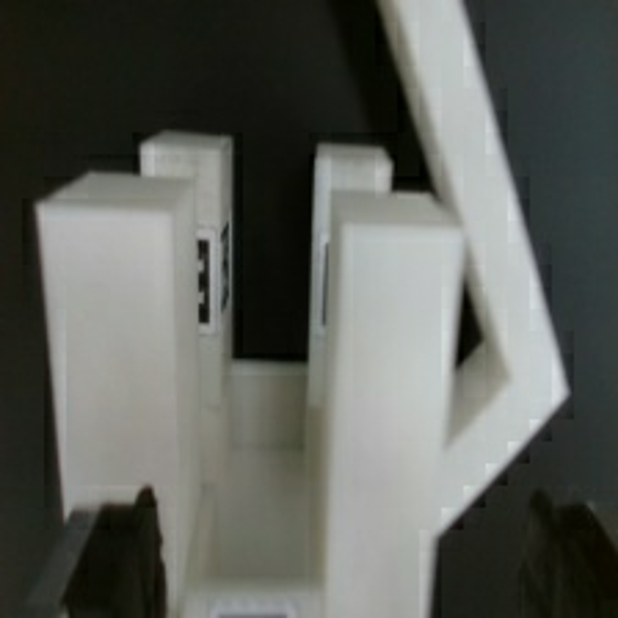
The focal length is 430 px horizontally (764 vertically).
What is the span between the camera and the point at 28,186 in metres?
0.194

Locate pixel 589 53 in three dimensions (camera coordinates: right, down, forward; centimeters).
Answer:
(12.4, -6.4, 19.7)

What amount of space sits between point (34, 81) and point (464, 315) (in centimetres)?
20.3

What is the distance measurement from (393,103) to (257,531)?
0.120 metres

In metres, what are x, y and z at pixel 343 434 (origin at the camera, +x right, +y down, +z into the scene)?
(0.008, 0.019, 0.114)

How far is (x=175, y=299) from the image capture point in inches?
4.23

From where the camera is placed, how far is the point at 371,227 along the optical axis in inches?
4.04

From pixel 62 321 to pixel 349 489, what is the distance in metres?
0.076

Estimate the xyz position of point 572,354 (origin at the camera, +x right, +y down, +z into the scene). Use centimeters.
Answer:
(13.1, 1.4, 22.1)

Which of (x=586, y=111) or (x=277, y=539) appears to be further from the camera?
(x=586, y=111)

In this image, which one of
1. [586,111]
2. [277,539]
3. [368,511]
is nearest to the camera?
[368,511]

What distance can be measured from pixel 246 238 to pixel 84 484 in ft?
0.338

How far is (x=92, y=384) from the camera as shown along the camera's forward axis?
109 millimetres

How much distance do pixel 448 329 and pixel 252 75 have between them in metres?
0.118

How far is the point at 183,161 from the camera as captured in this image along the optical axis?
0.548 feet

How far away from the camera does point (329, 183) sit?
0.171 metres

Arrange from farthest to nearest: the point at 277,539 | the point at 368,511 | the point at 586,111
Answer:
1. the point at 586,111
2. the point at 277,539
3. the point at 368,511

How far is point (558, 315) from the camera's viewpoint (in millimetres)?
217

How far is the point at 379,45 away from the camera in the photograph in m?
0.191

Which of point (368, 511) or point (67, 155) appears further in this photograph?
point (67, 155)

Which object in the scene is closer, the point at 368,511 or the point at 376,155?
the point at 368,511

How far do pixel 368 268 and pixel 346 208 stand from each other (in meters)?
0.013

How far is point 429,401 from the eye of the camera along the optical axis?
113 mm
